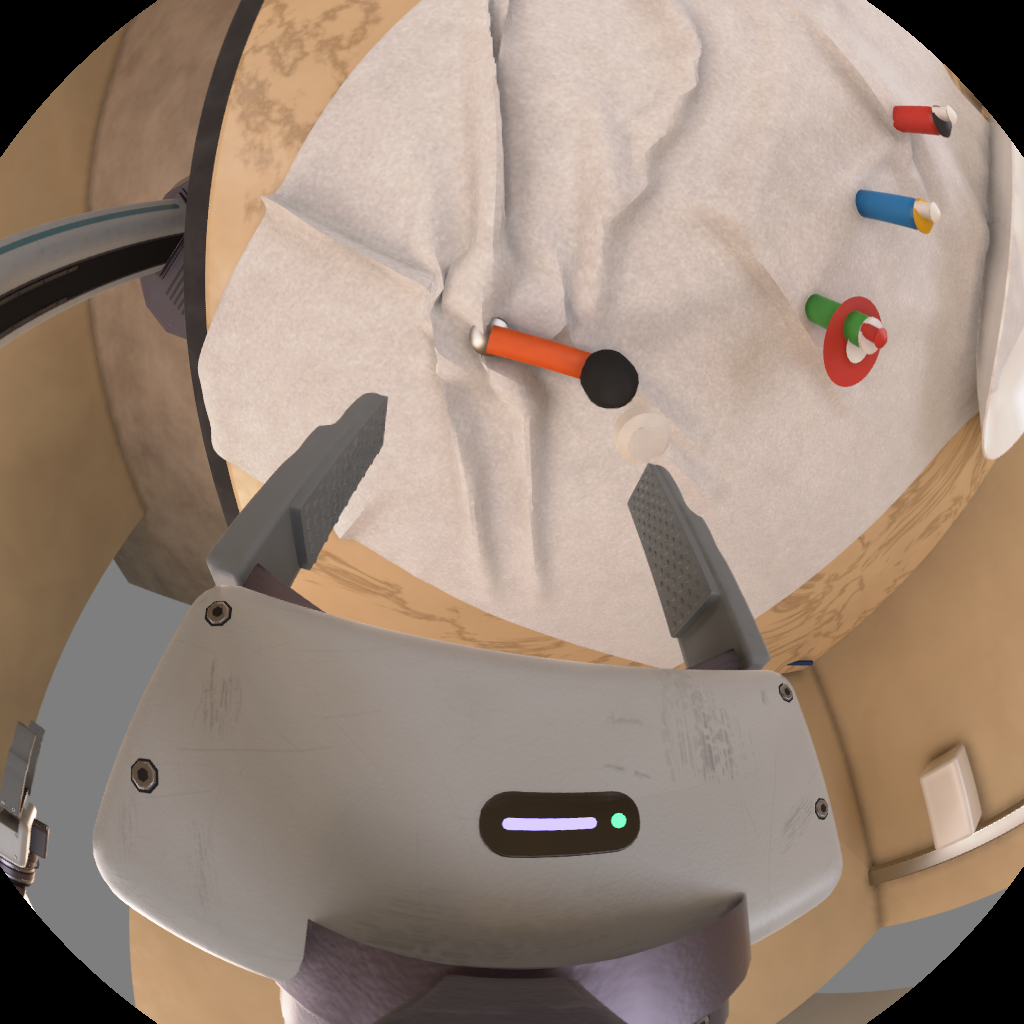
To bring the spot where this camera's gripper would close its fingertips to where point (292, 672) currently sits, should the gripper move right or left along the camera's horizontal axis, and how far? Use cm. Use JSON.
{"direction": "left", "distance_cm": 2.8}

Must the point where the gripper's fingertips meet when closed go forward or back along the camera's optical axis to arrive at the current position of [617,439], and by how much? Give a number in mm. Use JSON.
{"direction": "forward", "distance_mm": 22}

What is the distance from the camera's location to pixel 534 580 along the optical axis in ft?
1.38

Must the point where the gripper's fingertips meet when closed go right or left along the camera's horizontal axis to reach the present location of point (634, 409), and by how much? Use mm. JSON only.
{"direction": "right", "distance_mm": 55}

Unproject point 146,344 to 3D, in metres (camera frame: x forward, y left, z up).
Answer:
(0.845, 1.408, 0.645)

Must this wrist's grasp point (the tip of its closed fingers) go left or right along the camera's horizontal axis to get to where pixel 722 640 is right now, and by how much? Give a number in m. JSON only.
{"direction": "right", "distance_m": 0.054}

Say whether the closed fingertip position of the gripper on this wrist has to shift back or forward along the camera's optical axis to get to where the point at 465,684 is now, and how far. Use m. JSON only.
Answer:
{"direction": "back", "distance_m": 0.101}

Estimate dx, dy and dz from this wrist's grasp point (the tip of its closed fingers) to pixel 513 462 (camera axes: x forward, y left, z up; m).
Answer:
(0.178, 0.001, 0.019)

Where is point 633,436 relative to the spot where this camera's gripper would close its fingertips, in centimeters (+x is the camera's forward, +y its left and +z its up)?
(1.7, -5.3, 1.1)

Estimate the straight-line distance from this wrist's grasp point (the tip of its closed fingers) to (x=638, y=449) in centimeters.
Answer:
6.1

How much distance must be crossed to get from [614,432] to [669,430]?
0.03 metres

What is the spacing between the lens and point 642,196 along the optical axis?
17.2cm

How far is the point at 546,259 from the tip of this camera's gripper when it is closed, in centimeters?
15.8

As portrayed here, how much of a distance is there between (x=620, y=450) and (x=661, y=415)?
0.084 ft

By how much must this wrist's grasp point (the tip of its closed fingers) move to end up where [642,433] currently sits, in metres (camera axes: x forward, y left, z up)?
(0.016, -0.057, 0.012)

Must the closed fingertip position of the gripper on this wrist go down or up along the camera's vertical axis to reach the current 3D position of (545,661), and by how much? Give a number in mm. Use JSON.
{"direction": "down", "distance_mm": 45}

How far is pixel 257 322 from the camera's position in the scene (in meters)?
0.22

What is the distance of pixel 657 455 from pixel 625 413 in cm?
2.5

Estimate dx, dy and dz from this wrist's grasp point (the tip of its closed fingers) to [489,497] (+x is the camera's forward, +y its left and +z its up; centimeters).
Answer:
(20.3, 2.3, -1.0)

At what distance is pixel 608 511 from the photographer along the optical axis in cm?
36.9
